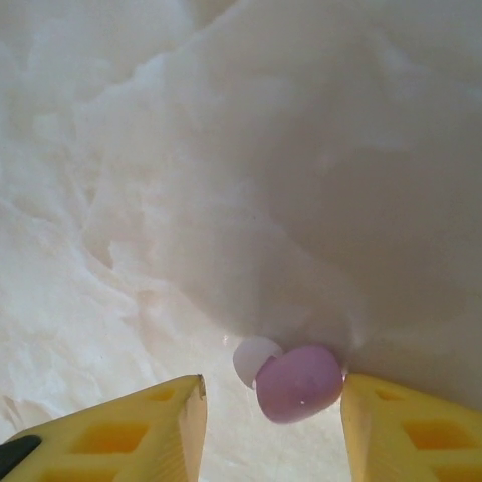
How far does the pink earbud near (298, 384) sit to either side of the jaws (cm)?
Right by 0.5 centimeters
